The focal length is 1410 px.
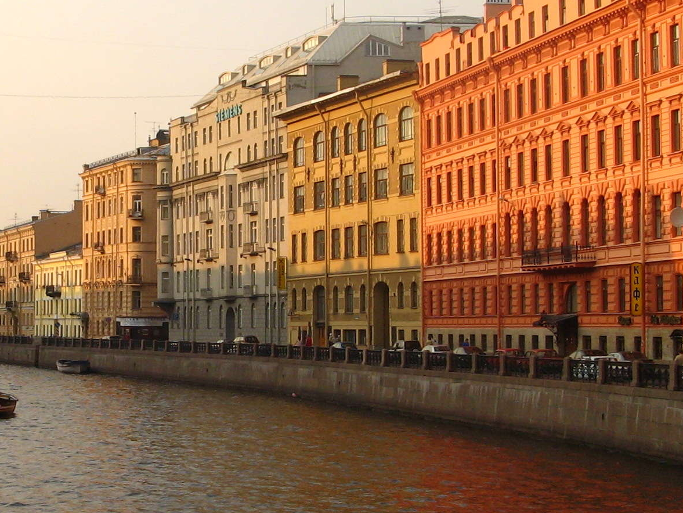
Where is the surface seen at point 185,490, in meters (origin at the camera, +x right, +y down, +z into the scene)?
(-3.93, 5.90, 35.25)

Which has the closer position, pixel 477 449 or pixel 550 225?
pixel 477 449

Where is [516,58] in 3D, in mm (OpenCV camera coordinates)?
(8564, -9825, 72148)

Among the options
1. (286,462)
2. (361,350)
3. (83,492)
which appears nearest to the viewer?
(83,492)

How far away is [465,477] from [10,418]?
29.8 meters

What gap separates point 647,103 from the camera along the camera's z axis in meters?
60.1

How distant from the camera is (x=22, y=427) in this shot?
186 ft

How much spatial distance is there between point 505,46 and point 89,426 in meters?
30.6

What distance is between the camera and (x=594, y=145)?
6457 cm

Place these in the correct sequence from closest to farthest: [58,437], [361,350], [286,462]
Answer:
[286,462] → [58,437] → [361,350]

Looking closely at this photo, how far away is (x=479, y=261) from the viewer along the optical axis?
75.6 m

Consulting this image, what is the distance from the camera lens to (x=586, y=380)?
149 ft

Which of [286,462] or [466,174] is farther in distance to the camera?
[466,174]

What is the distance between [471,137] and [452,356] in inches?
900

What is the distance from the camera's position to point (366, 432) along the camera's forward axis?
171 feet

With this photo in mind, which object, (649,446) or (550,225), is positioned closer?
(649,446)

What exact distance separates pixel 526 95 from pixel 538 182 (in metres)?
4.54

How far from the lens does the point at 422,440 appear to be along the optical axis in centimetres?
4914

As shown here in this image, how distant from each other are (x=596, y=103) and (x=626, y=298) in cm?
928

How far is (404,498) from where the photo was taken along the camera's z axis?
33.6m

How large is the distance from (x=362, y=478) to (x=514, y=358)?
15682 mm

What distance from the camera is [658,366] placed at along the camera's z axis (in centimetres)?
4193

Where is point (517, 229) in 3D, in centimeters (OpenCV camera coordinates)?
(865, -133, 7195)
